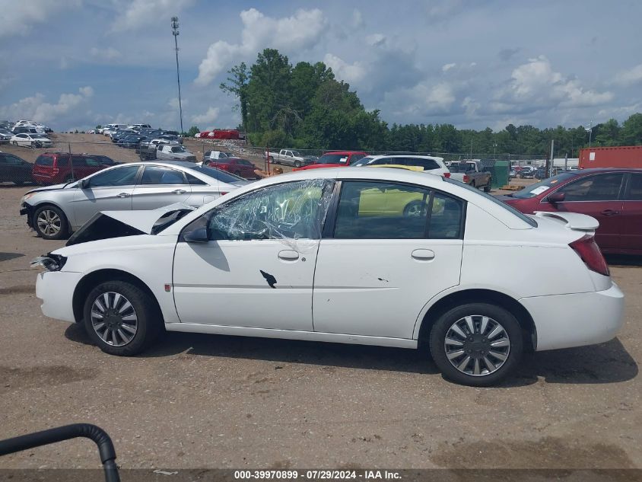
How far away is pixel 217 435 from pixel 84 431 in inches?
69.1

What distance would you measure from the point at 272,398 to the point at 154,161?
7.37 meters

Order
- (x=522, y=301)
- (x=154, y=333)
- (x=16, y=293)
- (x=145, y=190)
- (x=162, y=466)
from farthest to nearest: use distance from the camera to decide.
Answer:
(x=145, y=190) > (x=16, y=293) > (x=154, y=333) > (x=522, y=301) > (x=162, y=466)

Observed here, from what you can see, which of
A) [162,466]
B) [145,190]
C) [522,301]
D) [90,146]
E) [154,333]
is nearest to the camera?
[162,466]

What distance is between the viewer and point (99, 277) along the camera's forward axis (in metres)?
4.85

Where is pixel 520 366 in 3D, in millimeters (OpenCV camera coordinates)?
(1714, 1077, 4686)

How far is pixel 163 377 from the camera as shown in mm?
4450

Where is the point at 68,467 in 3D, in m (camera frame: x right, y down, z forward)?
(-1.48, 1.33, 3.21)

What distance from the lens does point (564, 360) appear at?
4831 millimetres

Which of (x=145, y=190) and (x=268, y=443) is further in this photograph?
(x=145, y=190)

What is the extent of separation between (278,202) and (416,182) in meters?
1.16

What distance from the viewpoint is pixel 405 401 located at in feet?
13.2

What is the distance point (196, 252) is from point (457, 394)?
7.83 ft

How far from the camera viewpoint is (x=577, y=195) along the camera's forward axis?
28.6 ft

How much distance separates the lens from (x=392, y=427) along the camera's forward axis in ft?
12.0

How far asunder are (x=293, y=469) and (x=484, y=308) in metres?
1.87

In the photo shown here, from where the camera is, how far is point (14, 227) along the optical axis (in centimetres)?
1343

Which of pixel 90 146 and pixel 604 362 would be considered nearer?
pixel 604 362

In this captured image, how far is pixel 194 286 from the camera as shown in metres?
4.61

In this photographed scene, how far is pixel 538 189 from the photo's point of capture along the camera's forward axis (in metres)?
9.22

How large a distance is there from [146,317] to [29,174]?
2356 cm

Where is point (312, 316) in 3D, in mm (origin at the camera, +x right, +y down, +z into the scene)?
(-71, 607, 4402)

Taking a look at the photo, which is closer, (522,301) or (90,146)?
(522,301)
